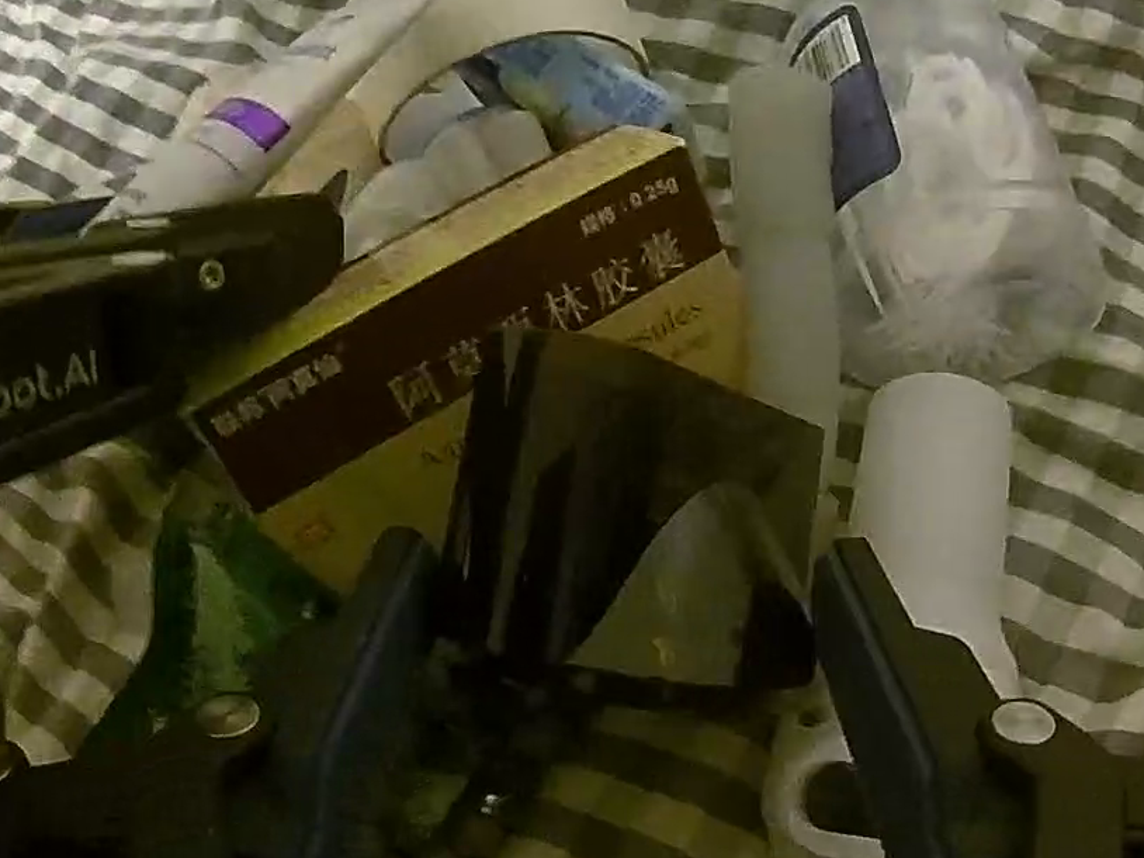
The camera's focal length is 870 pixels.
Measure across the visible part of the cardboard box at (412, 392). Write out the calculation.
Actual span ≈ 9.3 cm
Opposite edges: (236, 486), (716, 232)
Span in pixels = √((716 − 236)² + (486 − 232)²) = 543 px
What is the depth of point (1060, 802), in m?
0.06
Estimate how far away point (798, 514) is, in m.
0.13
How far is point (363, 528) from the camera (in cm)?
13.9
